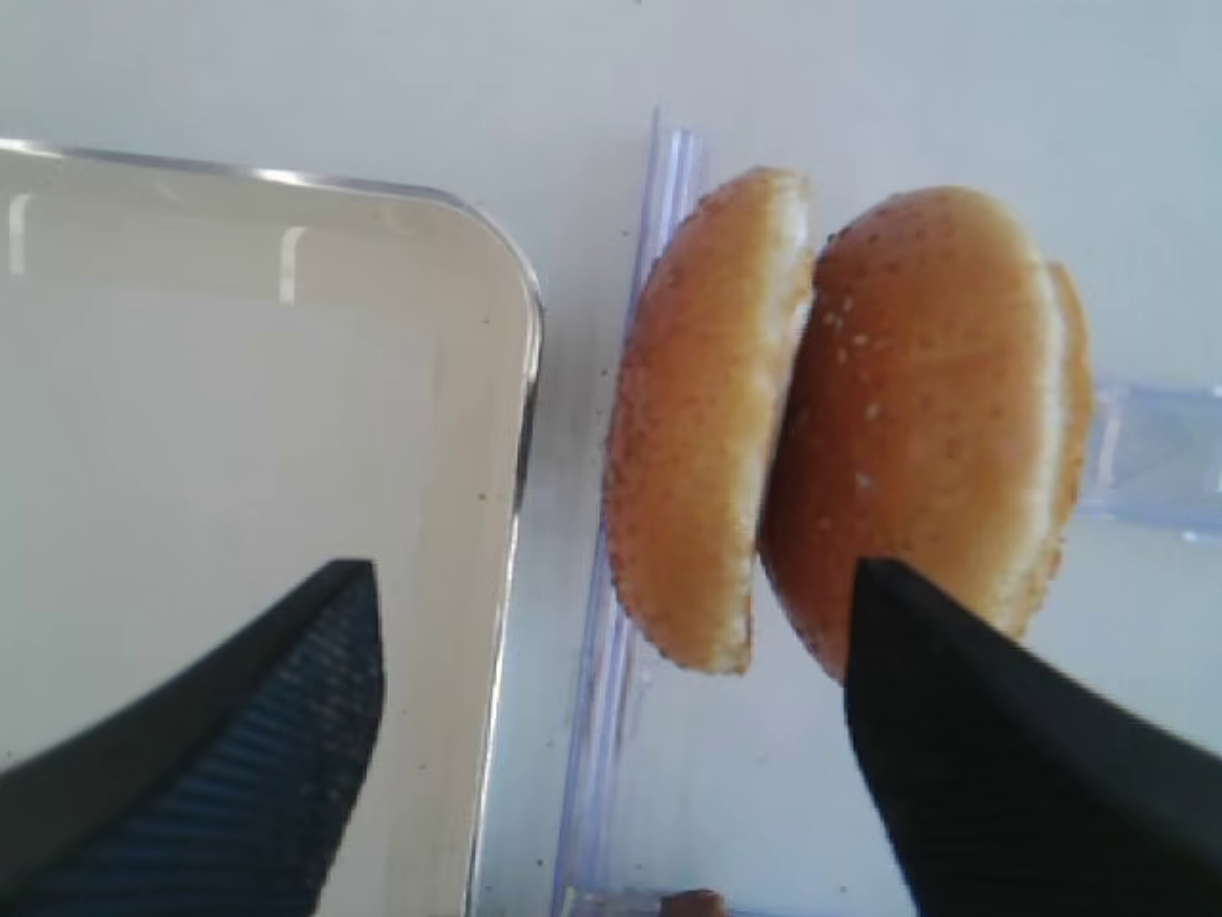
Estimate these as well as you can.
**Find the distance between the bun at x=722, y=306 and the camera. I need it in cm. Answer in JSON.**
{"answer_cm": 13.5}

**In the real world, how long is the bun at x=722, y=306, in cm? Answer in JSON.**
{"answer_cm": 8.0}

